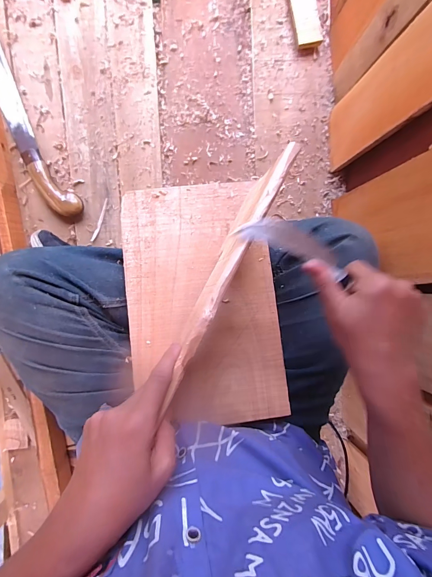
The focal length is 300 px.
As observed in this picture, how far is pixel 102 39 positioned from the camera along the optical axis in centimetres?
58.2

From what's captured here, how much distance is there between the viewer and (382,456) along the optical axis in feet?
1.021

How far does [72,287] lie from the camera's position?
1.218 ft

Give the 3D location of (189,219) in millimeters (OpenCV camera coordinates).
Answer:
(-39, -94, 427)

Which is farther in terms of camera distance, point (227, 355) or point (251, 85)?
point (251, 85)

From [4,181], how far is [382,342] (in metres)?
0.598

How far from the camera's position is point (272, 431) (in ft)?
1.370

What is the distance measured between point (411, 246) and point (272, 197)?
0.249 meters

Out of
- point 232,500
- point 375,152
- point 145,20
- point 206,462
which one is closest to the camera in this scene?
point 232,500

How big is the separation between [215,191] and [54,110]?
38.5cm

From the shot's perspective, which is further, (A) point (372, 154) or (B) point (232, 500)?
(A) point (372, 154)

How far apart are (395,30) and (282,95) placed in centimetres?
20.5

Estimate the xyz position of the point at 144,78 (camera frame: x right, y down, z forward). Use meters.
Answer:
(-0.136, -0.394, 0.591)

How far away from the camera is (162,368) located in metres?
0.260

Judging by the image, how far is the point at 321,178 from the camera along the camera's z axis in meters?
0.625

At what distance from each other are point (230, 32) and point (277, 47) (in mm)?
94

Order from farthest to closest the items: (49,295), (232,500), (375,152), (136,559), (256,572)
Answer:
(375,152) > (49,295) > (232,500) > (136,559) > (256,572)

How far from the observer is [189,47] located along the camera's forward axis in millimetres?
599

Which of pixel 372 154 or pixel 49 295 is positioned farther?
pixel 372 154

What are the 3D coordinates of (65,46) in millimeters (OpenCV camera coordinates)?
(-280, -446, 577)

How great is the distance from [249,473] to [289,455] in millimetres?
81

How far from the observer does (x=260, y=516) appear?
0.256 meters

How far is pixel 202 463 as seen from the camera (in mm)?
309
